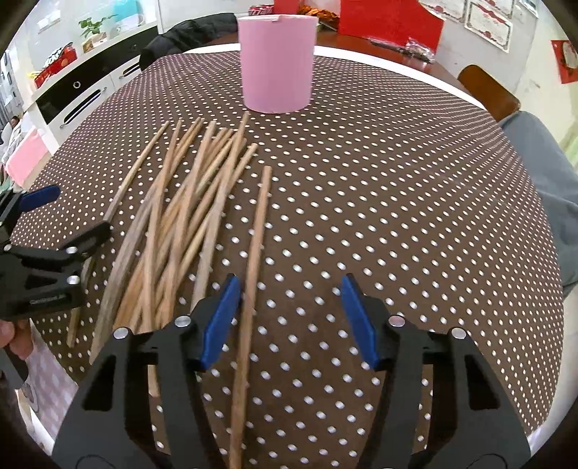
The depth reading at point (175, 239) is 13.2 cm.
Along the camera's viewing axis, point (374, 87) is 28.2 cm out.
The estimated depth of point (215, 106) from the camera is 23.5 cm.
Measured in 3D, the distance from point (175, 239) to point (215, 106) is 18.6 cm.
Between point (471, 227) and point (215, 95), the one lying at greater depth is point (215, 95).
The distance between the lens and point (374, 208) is 15.8 cm.
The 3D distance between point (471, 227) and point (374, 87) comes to 25.4 cm.
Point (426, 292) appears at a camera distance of 12.2 cm.
